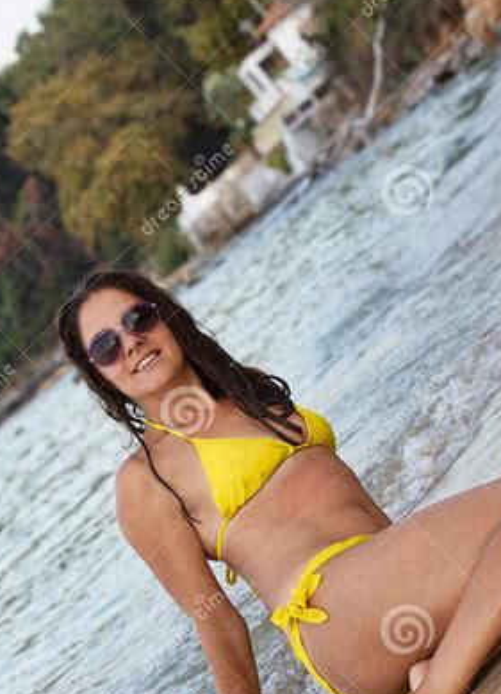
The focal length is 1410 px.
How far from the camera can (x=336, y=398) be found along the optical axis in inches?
452

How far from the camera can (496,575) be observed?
361 cm

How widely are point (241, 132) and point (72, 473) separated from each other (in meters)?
42.6

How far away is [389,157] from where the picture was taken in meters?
31.9

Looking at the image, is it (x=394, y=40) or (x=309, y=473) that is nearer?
(x=309, y=473)

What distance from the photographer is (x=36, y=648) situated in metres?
11.3

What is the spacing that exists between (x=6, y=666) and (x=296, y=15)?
1878 inches

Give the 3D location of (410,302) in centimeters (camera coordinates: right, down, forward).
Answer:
(148, -41, 1300)

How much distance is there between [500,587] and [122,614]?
22.3 ft

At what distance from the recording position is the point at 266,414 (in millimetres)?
4398

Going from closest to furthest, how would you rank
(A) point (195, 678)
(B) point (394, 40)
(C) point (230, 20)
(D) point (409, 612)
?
1. (D) point (409, 612)
2. (A) point (195, 678)
3. (B) point (394, 40)
4. (C) point (230, 20)

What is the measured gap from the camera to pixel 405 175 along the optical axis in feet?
80.1

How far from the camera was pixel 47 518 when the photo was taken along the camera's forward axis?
19.7 metres

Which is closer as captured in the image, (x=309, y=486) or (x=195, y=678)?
(x=309, y=486)

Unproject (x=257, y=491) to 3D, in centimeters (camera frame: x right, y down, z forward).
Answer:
(2, 43, 423)

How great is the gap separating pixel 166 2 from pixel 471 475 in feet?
225

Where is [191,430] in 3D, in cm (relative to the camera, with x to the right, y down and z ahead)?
(-18, 26, 431)

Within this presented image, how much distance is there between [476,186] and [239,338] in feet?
20.5

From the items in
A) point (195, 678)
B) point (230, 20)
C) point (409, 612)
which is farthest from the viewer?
point (230, 20)

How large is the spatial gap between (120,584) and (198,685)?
4.12m

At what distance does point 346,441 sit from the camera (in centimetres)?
965

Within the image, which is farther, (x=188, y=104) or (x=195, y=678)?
(x=188, y=104)

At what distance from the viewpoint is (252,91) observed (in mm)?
64255
